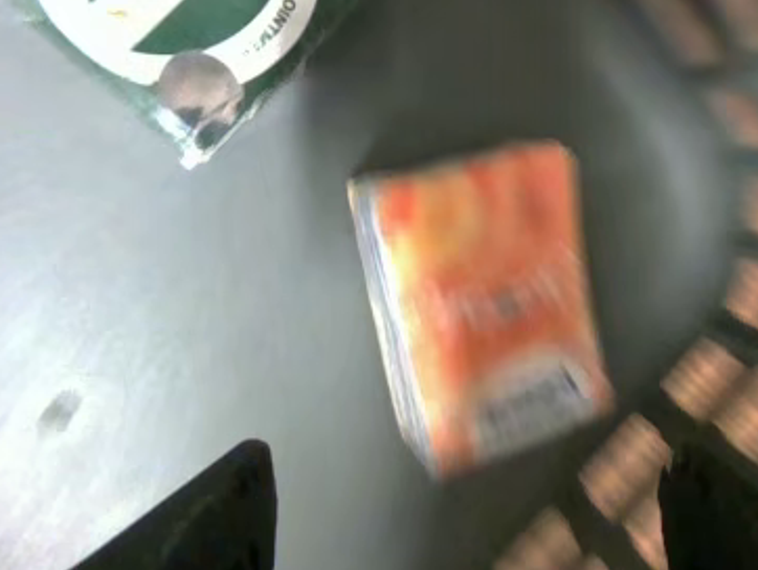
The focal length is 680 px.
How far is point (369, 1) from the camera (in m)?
0.177
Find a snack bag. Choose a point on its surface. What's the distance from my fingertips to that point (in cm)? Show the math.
Where the fingertips would meet: at (456, 481), depth ≈ 9.5 cm
Snack bag: at (470, 221), depth ≈ 17.1 cm
Forward = object depth - fingertip depth = 17.1 - 9.5 = 7.6 cm
Right of the fingertips ≈ 0.3 cm
Down from the fingertips ≈ -3.9 cm
Distance = √(forward² + right² + down²) = √(7.6² + 0.3² + (-3.9)²) = 8.5 cm
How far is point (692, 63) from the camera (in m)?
0.180
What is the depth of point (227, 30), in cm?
15.0
